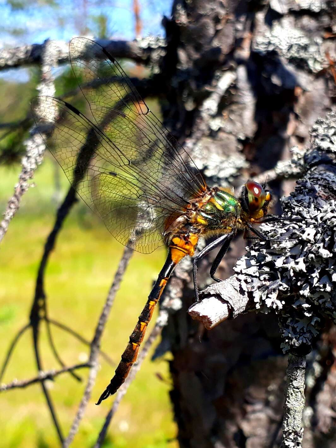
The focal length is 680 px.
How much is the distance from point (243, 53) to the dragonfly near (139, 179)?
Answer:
The segment joining point (243, 53) and the dragonfly near (139, 179) has a length of 3 cm.
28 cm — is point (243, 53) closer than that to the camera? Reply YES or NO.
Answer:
YES
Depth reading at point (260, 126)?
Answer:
Point (260, 126) is at a depth of 13 cm.
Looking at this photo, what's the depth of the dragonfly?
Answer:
In this image, the depth of the dragonfly is roughly 12 cm.
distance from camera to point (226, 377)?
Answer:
Along the camera's viewing axis, point (226, 377) is 13 cm out.
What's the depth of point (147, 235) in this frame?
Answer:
Along the camera's viewing axis, point (147, 235) is 13 cm out.
